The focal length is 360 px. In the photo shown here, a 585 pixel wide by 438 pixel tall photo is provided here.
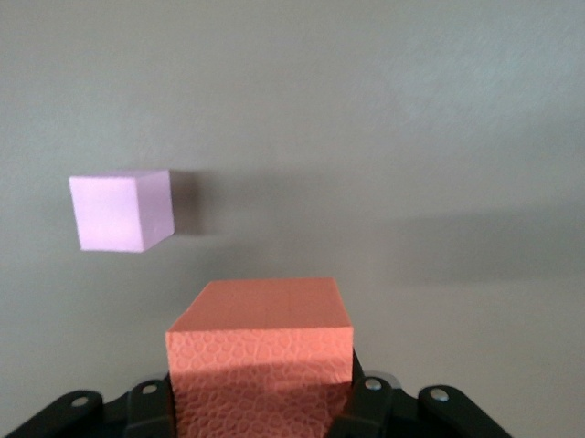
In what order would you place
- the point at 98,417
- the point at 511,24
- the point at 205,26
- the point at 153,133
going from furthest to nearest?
1. the point at 153,133
2. the point at 205,26
3. the point at 511,24
4. the point at 98,417

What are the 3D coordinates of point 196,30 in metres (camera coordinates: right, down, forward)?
(-0.085, -0.166, 0.306)

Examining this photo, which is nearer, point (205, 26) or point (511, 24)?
point (511, 24)

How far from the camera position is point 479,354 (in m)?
0.34

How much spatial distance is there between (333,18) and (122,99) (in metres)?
0.20

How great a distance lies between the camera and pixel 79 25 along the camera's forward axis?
319 mm

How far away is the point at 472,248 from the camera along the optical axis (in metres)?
0.32

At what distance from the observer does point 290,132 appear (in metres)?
0.32

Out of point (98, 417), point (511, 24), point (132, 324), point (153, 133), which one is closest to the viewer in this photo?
point (98, 417)

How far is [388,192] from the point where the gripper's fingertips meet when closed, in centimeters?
19.8

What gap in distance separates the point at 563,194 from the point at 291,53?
0.26 m

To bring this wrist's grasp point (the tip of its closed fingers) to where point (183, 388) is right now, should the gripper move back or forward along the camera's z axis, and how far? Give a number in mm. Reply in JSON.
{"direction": "back", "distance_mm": 45}

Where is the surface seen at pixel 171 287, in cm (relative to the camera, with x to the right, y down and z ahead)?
(-12.9, 7.1, 37.0)

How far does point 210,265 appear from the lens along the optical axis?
357mm

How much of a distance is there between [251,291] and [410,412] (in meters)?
0.09

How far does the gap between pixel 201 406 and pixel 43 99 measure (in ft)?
1.17

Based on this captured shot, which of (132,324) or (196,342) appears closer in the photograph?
(196,342)

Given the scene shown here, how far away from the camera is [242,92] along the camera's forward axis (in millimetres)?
313

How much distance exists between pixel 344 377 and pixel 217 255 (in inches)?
10.00

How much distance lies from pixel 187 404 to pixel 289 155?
0.780ft

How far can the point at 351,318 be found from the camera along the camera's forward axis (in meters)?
0.35

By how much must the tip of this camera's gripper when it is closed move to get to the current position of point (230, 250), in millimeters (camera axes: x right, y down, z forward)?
(-52, -30, 187)

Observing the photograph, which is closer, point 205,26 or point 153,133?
point 205,26

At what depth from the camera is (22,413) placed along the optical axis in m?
0.44

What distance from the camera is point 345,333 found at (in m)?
0.12

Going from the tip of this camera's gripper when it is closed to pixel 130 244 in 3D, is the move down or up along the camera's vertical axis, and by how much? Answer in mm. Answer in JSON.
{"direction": "up", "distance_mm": 40}

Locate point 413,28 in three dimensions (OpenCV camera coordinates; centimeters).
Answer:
(9.6, -15.5, 28.3)
